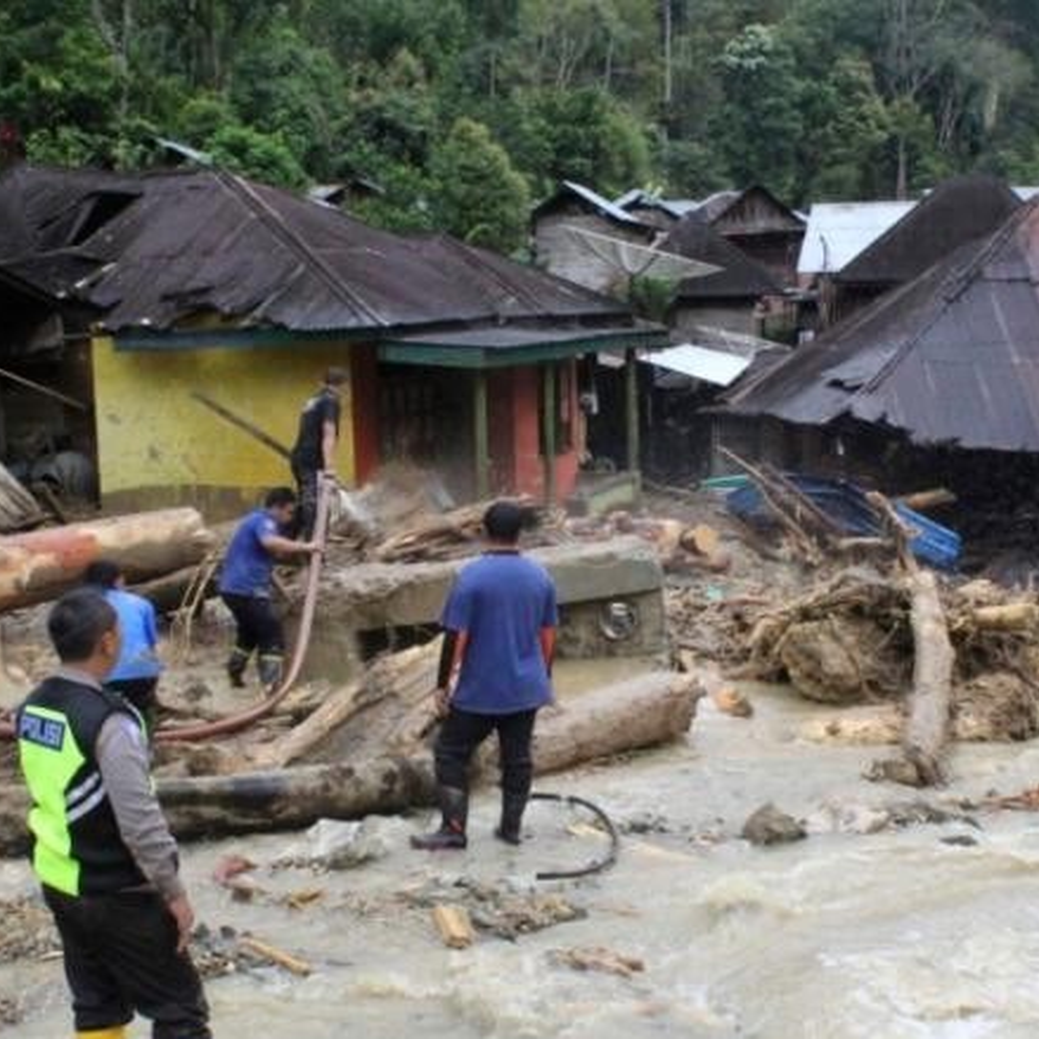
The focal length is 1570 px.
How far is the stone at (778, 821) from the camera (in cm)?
807.0
